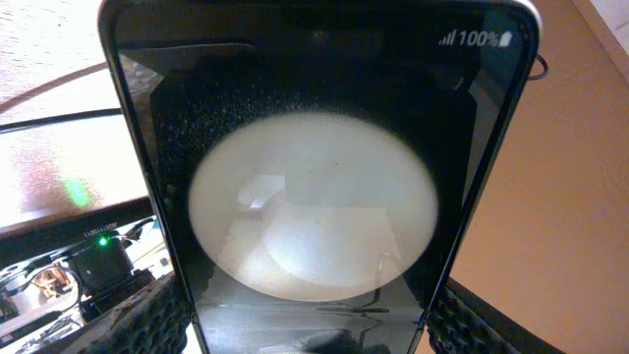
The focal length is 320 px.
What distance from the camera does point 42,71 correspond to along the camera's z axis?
159 mm

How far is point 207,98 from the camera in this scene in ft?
0.206

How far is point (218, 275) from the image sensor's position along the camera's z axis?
3.35 inches

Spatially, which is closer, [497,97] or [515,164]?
[497,97]

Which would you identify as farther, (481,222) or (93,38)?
(481,222)

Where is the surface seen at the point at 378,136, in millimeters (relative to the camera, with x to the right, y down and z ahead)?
(13, -9, 66)

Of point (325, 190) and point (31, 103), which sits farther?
point (31, 103)

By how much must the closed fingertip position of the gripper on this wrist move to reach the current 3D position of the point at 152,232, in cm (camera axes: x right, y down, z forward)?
(-24.3, 4.9, 38.3)

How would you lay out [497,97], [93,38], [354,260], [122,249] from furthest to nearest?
1. [122,249]
2. [93,38]
3. [354,260]
4. [497,97]

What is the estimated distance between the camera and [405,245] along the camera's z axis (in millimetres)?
80

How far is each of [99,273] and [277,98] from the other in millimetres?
449

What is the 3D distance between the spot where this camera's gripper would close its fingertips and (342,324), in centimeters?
1.4

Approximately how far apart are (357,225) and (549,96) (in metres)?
0.751

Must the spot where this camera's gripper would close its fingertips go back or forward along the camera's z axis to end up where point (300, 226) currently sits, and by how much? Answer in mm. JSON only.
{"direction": "back", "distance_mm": 19}

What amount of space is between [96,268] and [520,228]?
77.6 centimetres

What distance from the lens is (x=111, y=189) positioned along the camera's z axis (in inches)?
14.36

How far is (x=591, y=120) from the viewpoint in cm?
61.9

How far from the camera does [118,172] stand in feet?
1.083

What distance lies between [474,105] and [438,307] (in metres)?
0.057

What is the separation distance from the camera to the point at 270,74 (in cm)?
6.1

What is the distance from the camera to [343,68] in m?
0.060

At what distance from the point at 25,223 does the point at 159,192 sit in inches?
14.19

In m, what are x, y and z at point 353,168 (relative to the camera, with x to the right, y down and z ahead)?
(0.008, -0.002, 0.069)

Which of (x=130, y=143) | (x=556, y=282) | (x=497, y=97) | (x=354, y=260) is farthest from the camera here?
(x=556, y=282)

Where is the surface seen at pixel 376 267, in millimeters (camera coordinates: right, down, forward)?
(16, 24, 83)

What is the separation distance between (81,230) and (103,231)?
1.05 inches

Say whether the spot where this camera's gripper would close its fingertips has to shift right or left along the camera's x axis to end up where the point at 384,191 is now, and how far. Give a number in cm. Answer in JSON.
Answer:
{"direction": "right", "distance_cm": 1.7}
